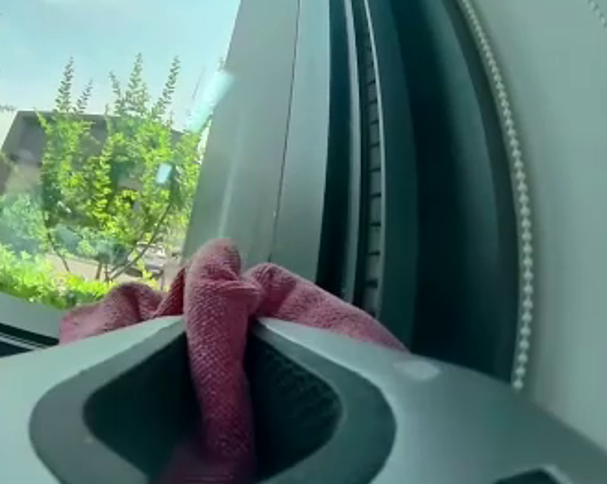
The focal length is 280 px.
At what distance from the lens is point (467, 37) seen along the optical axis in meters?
0.157

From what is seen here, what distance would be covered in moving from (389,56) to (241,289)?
0.168m

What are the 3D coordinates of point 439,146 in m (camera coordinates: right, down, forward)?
(0.080, -0.051, 0.155)

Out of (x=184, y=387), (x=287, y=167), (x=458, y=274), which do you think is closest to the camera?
(x=184, y=387)

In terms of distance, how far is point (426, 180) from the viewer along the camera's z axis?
155 millimetres

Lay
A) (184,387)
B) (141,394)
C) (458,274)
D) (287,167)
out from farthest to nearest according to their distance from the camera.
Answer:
(287,167) > (458,274) > (184,387) > (141,394)

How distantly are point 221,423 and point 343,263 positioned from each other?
0.097 metres

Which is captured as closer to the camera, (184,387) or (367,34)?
(184,387)

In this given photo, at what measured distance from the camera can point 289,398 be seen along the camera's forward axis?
88mm

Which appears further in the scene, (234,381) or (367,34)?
(367,34)

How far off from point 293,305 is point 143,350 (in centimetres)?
6.1

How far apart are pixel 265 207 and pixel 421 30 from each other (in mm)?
179

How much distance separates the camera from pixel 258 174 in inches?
10.00

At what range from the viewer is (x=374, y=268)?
14.3cm

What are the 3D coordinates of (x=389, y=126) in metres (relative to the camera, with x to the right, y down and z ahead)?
(0.050, -0.062, 0.150)

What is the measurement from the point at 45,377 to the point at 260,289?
7.8 centimetres

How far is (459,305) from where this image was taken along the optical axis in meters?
0.139

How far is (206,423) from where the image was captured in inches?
3.43

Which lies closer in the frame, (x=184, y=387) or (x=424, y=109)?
(x=184, y=387)

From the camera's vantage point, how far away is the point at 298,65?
8.29 inches

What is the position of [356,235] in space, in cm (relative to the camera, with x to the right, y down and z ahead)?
(2.8, -0.3, 15.1)

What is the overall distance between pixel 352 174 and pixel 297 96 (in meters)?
0.094

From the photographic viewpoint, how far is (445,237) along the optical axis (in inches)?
5.81
